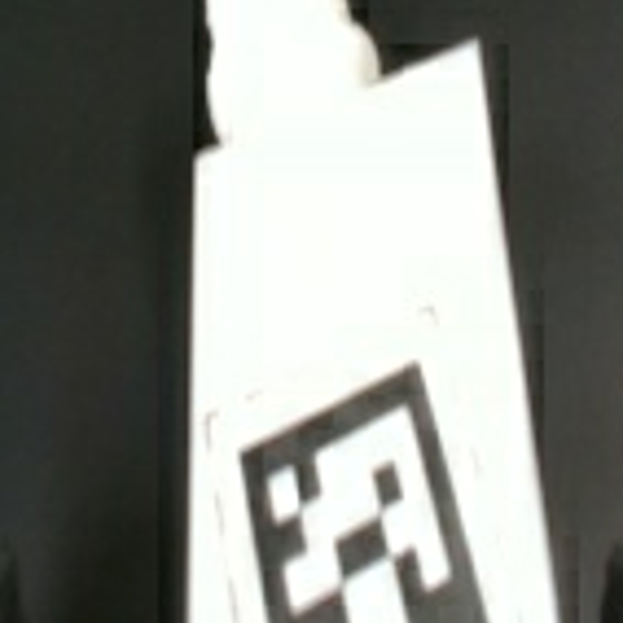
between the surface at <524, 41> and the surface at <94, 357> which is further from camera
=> the surface at <524, 41>
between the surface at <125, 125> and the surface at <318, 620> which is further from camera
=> the surface at <125, 125>
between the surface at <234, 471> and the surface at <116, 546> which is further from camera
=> the surface at <116, 546>
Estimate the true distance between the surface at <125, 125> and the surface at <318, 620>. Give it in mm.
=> about 74 millimeters
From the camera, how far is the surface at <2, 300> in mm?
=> about 110 millimeters
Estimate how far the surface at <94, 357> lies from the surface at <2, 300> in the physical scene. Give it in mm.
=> about 16 millimeters
